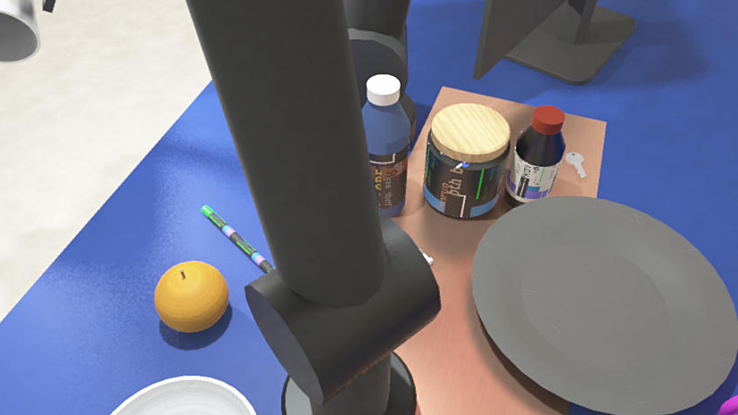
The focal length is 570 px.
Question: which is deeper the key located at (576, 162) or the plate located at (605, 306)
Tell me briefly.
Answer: The key.

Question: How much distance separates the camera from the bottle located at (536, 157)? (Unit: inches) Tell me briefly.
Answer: Close to 22.1 inches.

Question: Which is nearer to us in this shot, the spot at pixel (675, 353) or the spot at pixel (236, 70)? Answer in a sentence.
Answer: The closer one is the spot at pixel (236, 70).

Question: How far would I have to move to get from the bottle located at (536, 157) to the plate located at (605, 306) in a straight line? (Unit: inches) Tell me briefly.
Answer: 6.2 inches or so.

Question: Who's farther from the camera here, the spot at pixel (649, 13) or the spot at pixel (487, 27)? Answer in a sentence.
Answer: The more distant is the spot at pixel (649, 13).

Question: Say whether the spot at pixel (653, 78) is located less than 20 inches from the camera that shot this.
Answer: no

